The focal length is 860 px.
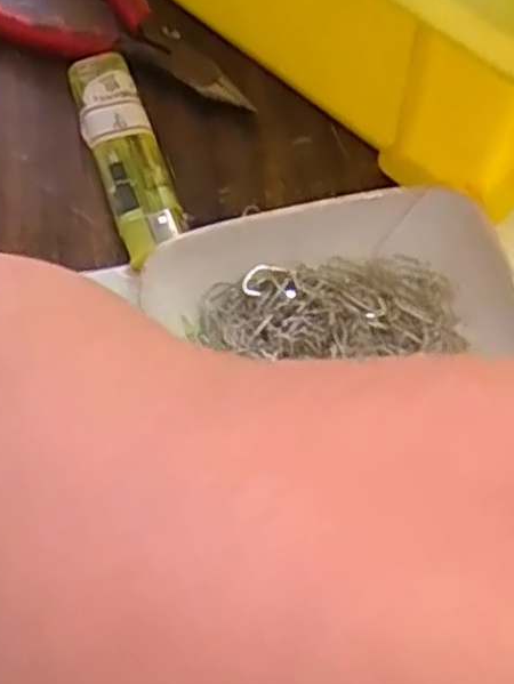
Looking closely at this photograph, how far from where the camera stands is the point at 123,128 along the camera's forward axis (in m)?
0.26

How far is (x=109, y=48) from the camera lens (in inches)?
10.95

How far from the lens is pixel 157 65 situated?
0.28m

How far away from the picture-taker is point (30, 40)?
28.4 cm

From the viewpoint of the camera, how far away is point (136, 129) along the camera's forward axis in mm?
264

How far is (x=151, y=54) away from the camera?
0.907 ft

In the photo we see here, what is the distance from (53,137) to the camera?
0.919ft

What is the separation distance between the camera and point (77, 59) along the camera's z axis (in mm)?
277
